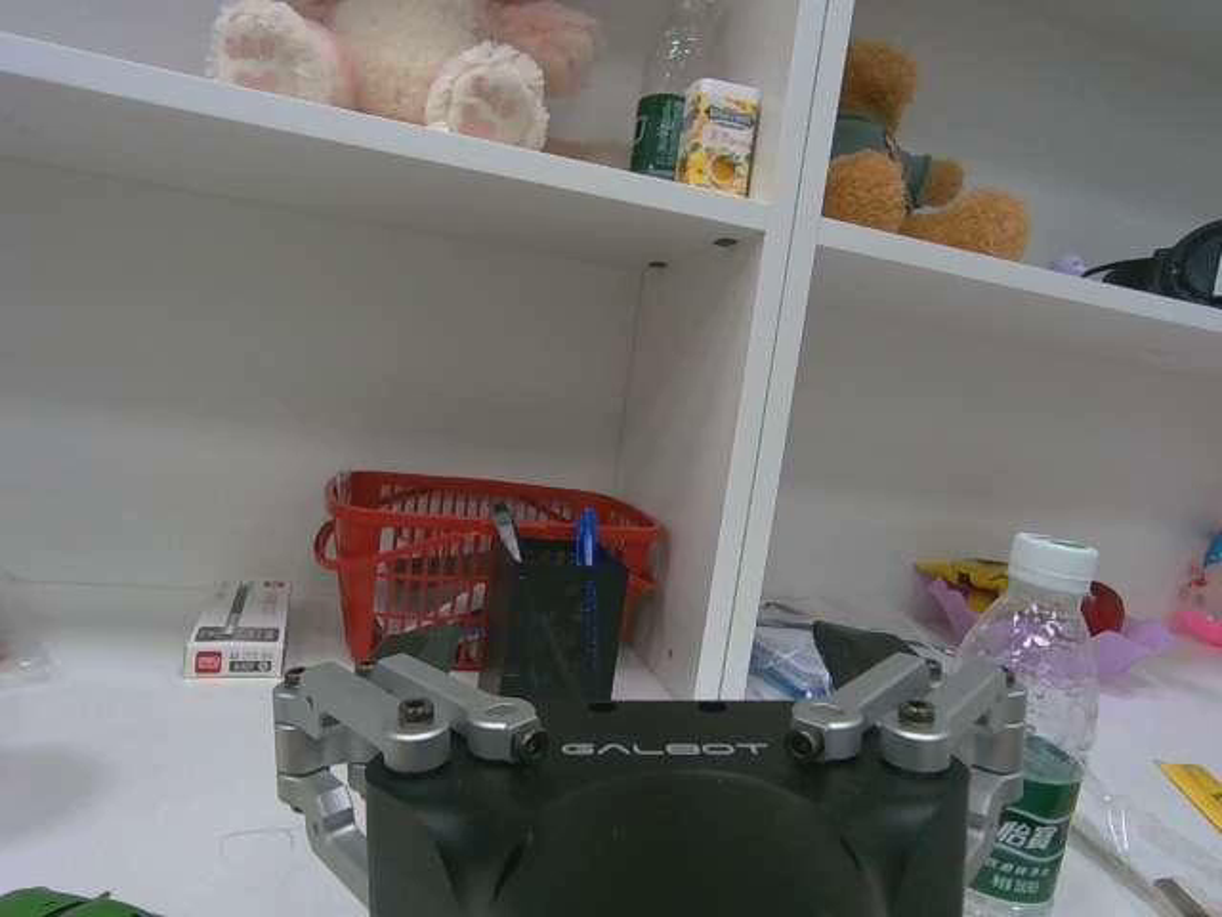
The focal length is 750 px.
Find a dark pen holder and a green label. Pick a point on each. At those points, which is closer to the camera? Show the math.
Dark pen holder: pixel (554, 610), depth: about 44.6 cm
Green label: pixel (659, 113), depth: about 54.1 cm
Comparison: 44.6 < 54.1
Answer: dark pen holder
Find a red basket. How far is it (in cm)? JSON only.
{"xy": [413, 535], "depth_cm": 50.1}
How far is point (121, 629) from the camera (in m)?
0.532
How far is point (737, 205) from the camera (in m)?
0.470
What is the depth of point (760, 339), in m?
0.487
